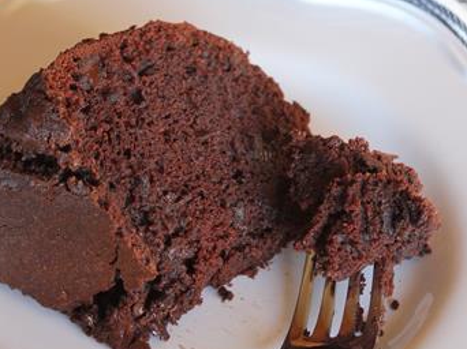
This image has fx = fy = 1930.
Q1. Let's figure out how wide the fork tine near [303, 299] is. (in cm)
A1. 0.3

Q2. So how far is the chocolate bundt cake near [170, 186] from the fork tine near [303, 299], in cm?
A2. 4.8

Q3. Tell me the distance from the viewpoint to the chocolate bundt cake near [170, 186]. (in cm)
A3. 52.3

